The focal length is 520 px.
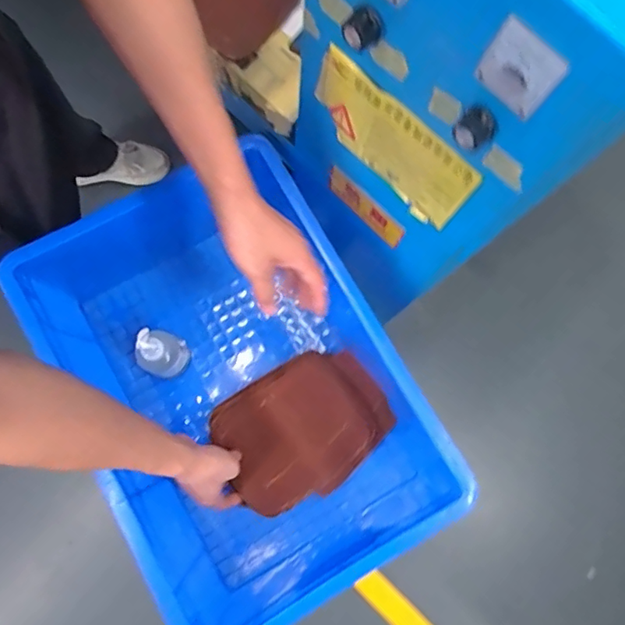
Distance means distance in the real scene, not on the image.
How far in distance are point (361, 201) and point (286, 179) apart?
10.6 cm

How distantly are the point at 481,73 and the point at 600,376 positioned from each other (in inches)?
57.01

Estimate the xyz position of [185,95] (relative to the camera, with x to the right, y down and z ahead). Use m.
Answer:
(-0.101, -0.172, 0.414)

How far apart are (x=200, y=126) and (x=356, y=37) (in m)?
0.146

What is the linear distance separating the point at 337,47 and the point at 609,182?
144.8 cm

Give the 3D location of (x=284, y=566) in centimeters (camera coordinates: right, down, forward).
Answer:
(-3.8, 34.2, 70.3)

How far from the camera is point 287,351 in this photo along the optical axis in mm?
779

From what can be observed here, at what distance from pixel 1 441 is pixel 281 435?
348 mm

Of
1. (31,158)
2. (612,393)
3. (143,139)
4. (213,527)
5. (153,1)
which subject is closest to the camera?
(153,1)

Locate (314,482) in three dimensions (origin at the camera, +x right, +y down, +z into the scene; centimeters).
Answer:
(0.3, 22.4, 68.8)

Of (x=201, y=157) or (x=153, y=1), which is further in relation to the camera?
(x=201, y=157)

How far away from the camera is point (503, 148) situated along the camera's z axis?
0.367m

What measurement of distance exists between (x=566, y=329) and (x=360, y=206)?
48.01 inches

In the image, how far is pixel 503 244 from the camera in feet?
5.401

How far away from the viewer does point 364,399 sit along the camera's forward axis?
74.7 centimetres

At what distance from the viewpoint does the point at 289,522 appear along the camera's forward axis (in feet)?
2.465

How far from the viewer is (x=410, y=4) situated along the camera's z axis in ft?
1.081

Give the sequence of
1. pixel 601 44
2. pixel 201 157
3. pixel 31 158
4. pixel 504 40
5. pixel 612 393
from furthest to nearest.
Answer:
1. pixel 612 393
2. pixel 31 158
3. pixel 201 157
4. pixel 504 40
5. pixel 601 44

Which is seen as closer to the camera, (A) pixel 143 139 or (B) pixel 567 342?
(A) pixel 143 139

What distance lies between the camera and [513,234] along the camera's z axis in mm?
1685

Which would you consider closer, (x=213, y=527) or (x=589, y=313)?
(x=213, y=527)

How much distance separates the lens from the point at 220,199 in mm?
469

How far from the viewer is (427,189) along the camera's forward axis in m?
0.483
